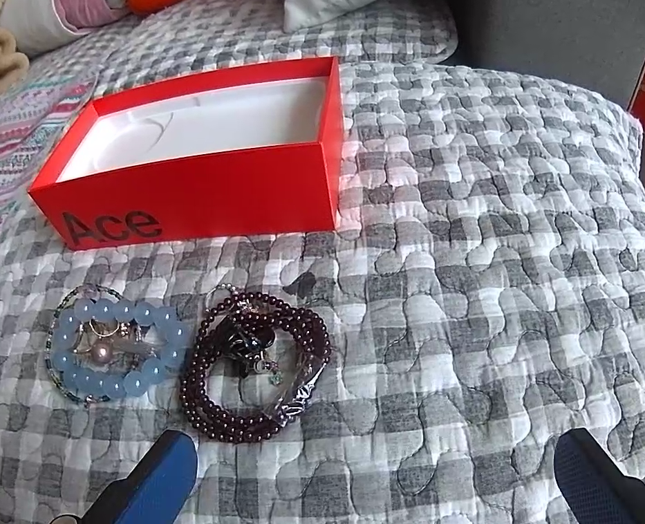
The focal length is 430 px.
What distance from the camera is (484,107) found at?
0.284m

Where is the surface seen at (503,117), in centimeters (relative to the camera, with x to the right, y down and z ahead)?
(12.7, -10.9, 27.7)

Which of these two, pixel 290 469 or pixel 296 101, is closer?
pixel 290 469

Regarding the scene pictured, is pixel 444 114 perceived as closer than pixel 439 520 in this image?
No

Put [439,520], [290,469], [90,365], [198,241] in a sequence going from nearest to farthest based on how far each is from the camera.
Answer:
[439,520] → [290,469] → [90,365] → [198,241]

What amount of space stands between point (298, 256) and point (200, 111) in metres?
0.124

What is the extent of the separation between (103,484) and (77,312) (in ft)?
0.281

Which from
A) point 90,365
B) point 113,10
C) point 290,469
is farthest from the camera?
point 113,10

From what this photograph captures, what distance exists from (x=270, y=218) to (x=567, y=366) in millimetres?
163

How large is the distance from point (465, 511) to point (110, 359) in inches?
7.13

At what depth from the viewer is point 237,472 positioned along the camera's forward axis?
15.4cm

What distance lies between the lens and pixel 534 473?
0.136 m

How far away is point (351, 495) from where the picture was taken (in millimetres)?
143

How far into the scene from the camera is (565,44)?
323 mm

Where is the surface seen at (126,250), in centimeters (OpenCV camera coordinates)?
(-12.3, -1.0, 24.7)

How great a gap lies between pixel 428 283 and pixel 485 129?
0.451 feet

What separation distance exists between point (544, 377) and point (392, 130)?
18.9 centimetres

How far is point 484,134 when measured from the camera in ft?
0.872

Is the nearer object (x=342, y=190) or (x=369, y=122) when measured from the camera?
(x=342, y=190)

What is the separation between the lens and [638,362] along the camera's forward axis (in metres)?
0.158

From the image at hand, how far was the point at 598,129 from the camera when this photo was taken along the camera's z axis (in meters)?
0.269

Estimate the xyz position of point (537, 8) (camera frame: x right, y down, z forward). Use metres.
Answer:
(0.184, -0.242, 0.304)

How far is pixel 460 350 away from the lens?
175 millimetres
